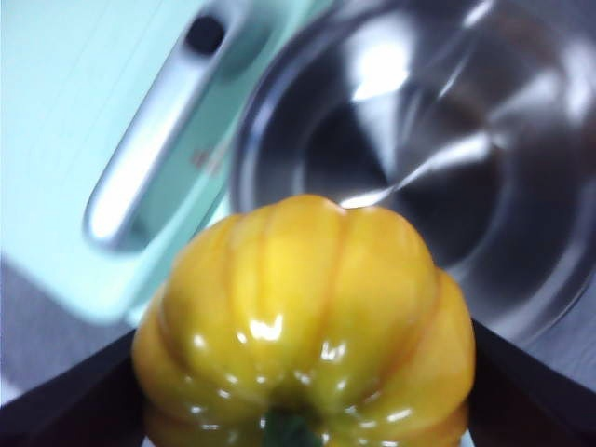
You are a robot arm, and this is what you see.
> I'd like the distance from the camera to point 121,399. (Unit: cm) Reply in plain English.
It's roughly 9.3cm from the lens.
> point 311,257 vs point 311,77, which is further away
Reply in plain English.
My answer is point 311,77.
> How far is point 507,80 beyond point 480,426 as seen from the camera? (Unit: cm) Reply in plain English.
Around 7.7cm deeper.
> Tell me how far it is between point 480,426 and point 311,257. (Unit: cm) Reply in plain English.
The distance is about 5.9cm.
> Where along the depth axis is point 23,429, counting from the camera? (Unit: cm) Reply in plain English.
6.8cm.
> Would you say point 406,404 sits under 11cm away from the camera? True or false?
True.
